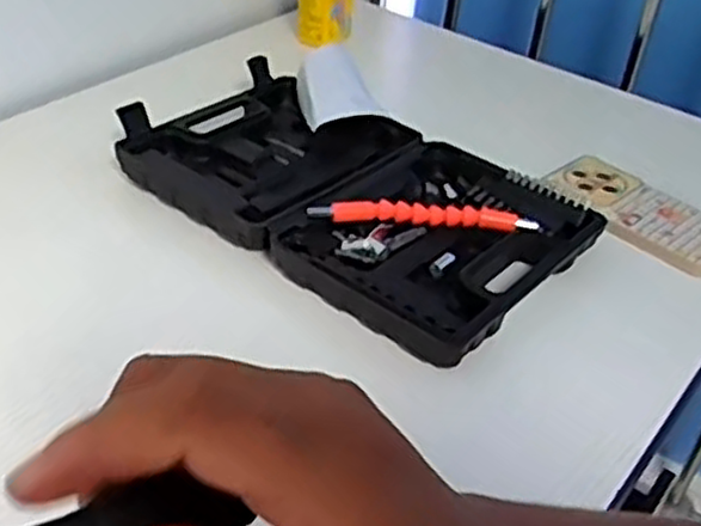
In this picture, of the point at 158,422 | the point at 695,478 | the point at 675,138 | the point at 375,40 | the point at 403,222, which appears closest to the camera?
the point at 158,422

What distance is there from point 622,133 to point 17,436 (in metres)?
0.756

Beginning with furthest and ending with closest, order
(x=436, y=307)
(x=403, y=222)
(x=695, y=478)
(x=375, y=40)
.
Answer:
(x=695, y=478), (x=375, y=40), (x=403, y=222), (x=436, y=307)

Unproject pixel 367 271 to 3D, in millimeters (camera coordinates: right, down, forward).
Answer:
(12, 6, 599)

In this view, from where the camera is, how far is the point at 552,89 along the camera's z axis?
0.996 m

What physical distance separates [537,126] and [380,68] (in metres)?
0.231

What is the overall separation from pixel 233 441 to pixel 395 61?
1.008m

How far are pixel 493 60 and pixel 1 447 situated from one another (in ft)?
2.464

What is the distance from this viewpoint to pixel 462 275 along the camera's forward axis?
59.3 centimetres

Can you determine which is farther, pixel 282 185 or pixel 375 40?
pixel 375 40

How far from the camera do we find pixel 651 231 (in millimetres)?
713

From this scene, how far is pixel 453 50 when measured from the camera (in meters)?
1.074

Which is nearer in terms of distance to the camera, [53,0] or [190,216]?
[190,216]

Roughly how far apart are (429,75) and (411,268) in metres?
0.556

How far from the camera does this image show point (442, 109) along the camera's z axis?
1138 mm

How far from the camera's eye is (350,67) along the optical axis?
0.811 metres

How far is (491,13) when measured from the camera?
1210 mm

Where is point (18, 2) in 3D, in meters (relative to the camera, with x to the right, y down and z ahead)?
(-0.518, -0.405, 1.331)

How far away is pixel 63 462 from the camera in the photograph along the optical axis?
0.561 feet

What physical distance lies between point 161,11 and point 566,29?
610 mm

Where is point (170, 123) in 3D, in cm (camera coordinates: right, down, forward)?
(-15.5, -11.9, 73.5)

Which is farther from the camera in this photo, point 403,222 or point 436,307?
point 403,222

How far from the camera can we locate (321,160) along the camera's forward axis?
750 millimetres
